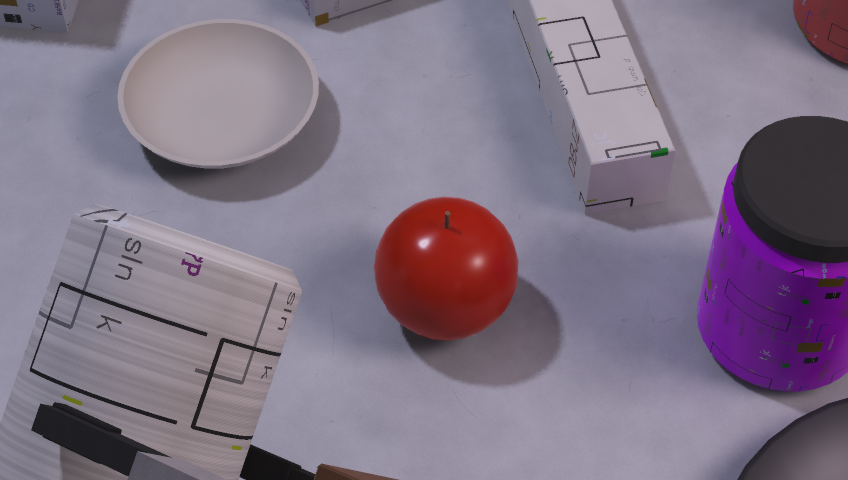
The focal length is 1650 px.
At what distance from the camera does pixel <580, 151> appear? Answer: 83.5 centimetres
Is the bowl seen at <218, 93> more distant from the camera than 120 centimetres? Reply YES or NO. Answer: NO
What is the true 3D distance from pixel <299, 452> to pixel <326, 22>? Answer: 28.0 centimetres
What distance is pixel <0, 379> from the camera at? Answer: 78.7 centimetres
